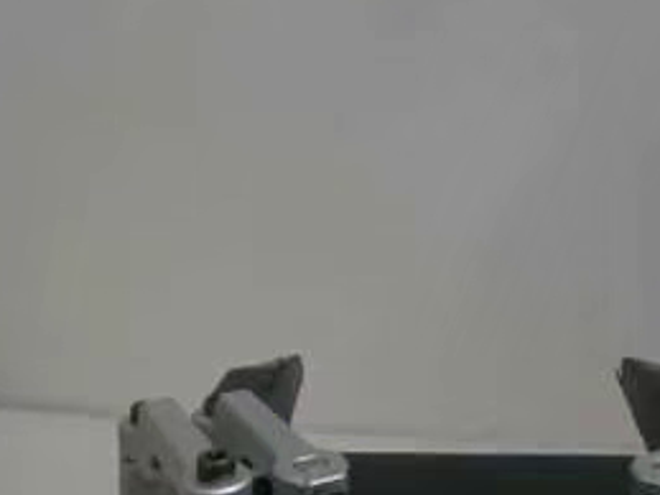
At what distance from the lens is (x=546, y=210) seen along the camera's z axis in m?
0.540

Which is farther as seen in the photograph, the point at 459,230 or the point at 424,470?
the point at 459,230

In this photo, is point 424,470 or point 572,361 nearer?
point 424,470

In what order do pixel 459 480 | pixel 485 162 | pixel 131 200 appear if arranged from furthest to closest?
pixel 131 200 → pixel 485 162 → pixel 459 480

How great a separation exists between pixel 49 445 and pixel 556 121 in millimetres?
407

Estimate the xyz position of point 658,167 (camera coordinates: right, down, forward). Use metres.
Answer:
(0.213, -0.051, 0.517)

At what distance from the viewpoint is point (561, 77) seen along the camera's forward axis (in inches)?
20.29

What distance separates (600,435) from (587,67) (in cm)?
25.3

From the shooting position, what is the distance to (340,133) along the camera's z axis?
1.829 ft

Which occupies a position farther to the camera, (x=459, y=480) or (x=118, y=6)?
(x=118, y=6)

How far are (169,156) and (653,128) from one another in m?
0.326

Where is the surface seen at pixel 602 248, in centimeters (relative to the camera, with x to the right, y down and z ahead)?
(18.1, 0.1, 53.9)

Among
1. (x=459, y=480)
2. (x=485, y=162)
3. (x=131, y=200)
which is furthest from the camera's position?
(x=131, y=200)

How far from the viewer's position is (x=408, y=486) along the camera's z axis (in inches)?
6.37

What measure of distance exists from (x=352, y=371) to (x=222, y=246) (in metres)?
0.127

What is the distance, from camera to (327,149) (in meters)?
0.562

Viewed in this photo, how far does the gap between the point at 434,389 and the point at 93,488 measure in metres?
0.228

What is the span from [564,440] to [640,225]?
0.161 m

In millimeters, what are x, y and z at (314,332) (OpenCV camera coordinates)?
(-9, 59, 599)

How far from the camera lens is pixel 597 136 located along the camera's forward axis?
1.707 ft

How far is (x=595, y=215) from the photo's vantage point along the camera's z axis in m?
0.534

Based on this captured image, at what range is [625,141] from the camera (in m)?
0.517

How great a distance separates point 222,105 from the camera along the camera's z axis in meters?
0.571
